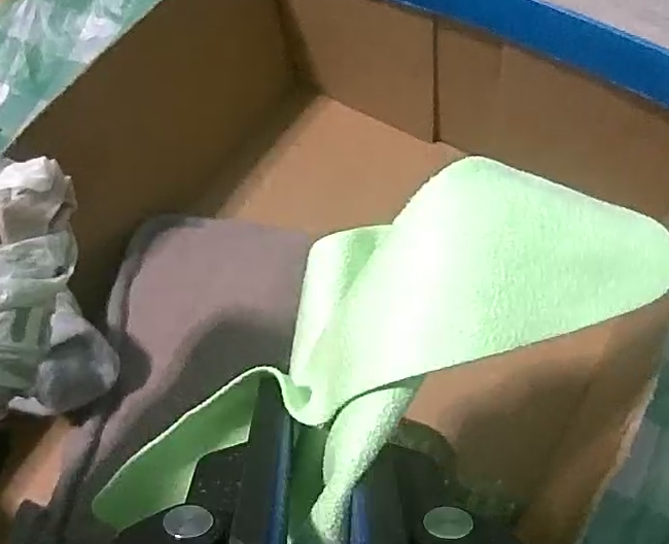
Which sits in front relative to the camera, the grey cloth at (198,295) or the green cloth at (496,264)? green cloth
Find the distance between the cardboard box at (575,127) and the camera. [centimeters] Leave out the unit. 25.4
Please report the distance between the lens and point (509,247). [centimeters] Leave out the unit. 9.5
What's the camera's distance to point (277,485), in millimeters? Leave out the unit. 88
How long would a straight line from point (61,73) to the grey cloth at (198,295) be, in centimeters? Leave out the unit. 22.5
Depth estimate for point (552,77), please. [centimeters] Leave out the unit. 24.0
